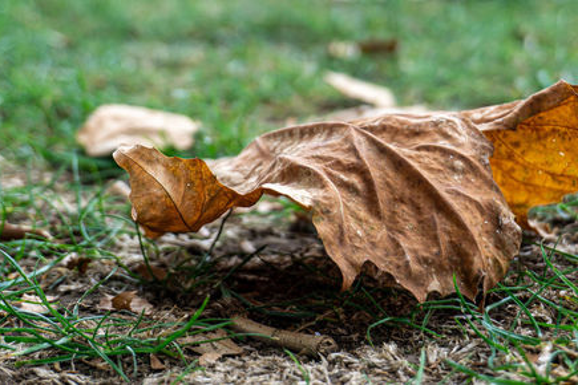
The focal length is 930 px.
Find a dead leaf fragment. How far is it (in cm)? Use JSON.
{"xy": [408, 185], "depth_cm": 26.5}
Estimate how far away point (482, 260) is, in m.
0.26
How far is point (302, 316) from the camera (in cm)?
27.8
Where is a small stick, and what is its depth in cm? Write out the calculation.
Position in the image: (286, 337)
Edge pixels: (233, 324), (336, 349)
Size in the image = sqrt((336 - 233)^2 + (349 - 324)^2) = 106 px
Real size ≈ 3.0 cm
Depth = focal length * real size / size in the image = 930 * 3.0 / 106 = 26.3 cm
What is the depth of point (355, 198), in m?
0.26
